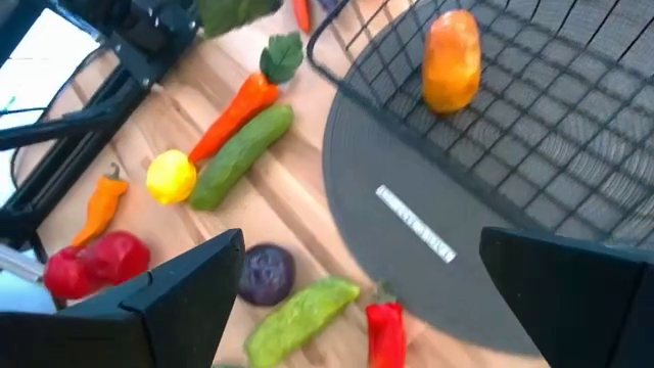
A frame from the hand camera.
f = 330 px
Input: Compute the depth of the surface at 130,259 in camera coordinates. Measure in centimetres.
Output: 39.2 cm or so.
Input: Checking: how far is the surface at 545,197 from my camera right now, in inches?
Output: Maybe 11.4 in.
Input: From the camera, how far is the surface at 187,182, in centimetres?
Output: I'd estimate 40.9 cm.
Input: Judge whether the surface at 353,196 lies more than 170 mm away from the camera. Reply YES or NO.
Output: YES
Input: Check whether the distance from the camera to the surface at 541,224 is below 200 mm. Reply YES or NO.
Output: NO
